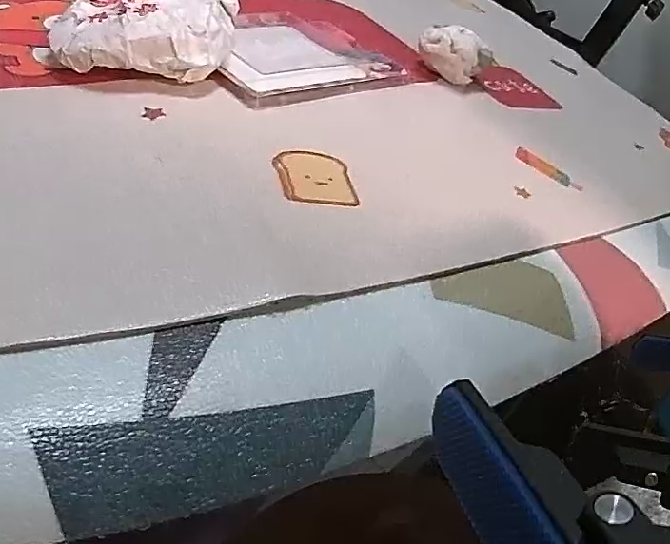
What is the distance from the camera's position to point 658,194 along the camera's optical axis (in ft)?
1.414

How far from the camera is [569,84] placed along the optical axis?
571mm

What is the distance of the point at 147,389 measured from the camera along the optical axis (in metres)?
0.181

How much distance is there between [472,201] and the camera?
0.324 metres

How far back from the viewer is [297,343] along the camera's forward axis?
21.6cm

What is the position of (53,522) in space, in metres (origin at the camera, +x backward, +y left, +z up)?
(-0.147, 0.078, -0.076)

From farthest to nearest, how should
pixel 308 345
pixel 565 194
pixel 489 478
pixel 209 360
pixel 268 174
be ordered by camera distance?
pixel 565 194 > pixel 268 174 > pixel 308 345 > pixel 209 360 > pixel 489 478

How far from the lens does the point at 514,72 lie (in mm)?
529

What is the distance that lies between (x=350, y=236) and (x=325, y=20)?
301 mm

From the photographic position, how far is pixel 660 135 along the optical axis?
552 mm

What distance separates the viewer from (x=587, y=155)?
17.14 inches

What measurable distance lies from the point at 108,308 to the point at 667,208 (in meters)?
0.421

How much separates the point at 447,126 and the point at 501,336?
0.179 metres

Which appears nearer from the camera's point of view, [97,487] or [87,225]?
[97,487]

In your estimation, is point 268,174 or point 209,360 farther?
point 268,174

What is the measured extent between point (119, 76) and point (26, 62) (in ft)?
0.194

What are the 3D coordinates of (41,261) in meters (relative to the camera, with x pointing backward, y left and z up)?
(-0.199, 0.108, 0.003)

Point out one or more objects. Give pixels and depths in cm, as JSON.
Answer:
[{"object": "table", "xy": [105, 198], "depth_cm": 23.3}, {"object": "crumpled bag", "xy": [143, 36], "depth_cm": 29.0}]
